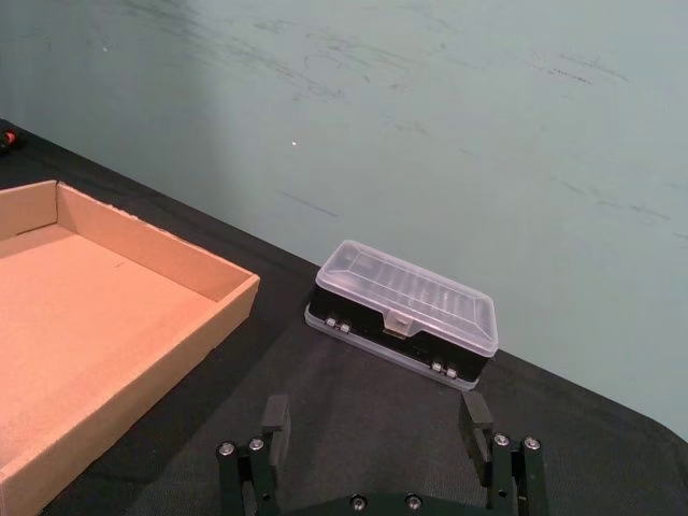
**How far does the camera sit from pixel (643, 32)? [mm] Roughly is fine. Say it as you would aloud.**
Five hundred two millimetres.

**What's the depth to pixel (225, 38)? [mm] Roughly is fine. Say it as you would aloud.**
Six hundred eighty millimetres.

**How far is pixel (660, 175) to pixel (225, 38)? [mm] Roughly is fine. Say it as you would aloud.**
Six hundred sixty-six millimetres.

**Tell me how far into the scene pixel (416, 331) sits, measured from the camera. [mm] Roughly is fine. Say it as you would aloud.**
Three hundred thirty-four millimetres.

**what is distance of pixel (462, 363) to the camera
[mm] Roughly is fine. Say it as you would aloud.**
Three hundred thirty-four millimetres.

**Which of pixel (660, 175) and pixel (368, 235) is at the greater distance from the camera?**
Pixel (368, 235).

